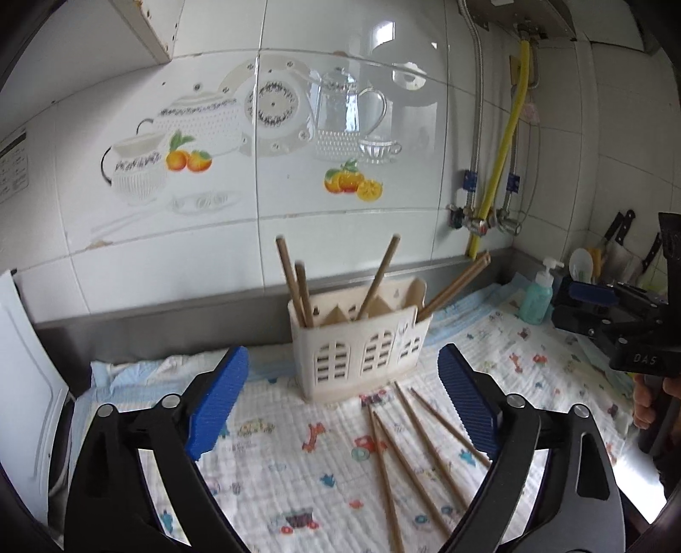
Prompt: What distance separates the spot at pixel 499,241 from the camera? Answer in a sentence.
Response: Looking through the camera, the spot at pixel 499,241 is about 59.6 centimeters away.

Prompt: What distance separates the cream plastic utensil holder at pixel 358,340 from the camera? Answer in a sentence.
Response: Looking through the camera, the cream plastic utensil holder at pixel 358,340 is about 29.9 centimeters away.

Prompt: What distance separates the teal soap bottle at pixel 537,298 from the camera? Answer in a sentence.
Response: Looking through the camera, the teal soap bottle at pixel 537,298 is about 47.6 centimeters away.

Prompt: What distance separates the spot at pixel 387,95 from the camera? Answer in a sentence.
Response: Looking through the camera, the spot at pixel 387,95 is about 33.7 centimeters away.

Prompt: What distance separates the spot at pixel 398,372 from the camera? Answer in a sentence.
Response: Looking through the camera, the spot at pixel 398,372 is about 37.6 centimeters away.

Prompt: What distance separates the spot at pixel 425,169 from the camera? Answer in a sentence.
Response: Looking through the camera, the spot at pixel 425,169 is about 42.3 centimeters away.

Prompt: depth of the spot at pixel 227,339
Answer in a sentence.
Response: Relative to the camera, the spot at pixel 227,339 sits at a depth of 38.2 centimeters.

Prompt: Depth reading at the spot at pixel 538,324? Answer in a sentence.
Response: Seen from the camera, the spot at pixel 538,324 lies at a depth of 49.1 centimeters.

